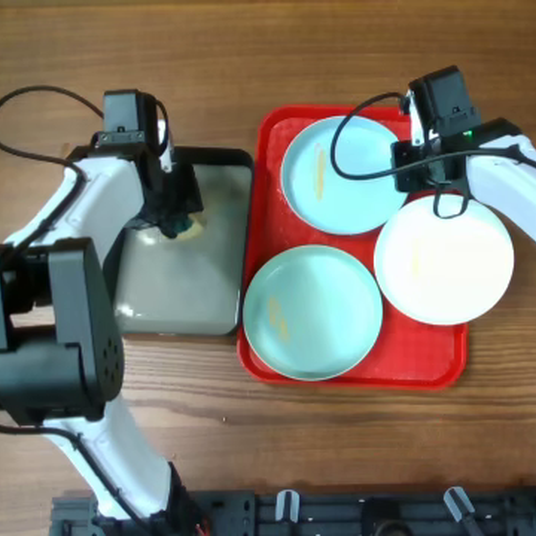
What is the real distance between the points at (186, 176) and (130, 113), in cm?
13.6
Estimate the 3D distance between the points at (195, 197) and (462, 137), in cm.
35.0
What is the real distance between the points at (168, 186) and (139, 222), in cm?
7.9
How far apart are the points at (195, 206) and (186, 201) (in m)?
0.013
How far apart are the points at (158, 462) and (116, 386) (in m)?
0.188
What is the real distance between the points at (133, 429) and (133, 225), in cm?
31.5
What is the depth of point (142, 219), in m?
0.855
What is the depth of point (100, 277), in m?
0.506
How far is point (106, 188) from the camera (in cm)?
60.3
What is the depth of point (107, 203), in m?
0.597
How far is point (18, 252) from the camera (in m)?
0.503
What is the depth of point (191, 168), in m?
0.858
